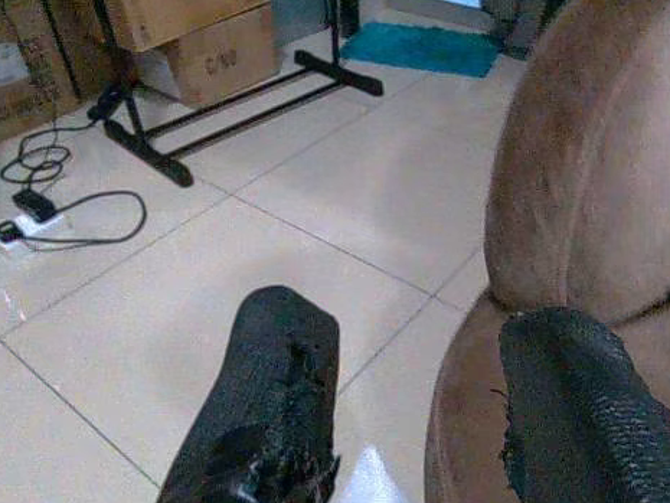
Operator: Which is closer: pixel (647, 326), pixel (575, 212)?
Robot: pixel (575, 212)
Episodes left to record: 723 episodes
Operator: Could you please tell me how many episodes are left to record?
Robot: There are 723 episodes left to record.
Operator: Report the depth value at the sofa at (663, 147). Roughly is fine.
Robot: around 43 cm
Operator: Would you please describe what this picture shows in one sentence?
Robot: Two black-covered gripper fingers reach over a pale tiled floor, with a brown upholstered sofa on the right and cardboard boxes, a black metal stand, cables and a teal mat further back.
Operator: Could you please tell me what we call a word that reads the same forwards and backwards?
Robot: A palindrome
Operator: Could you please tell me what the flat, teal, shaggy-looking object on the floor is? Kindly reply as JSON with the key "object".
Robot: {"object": "floor mat"}
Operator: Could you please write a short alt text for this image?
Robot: A gripper's view of a tiled room with a brown sofa, cardboard boxes and a black metal stand.
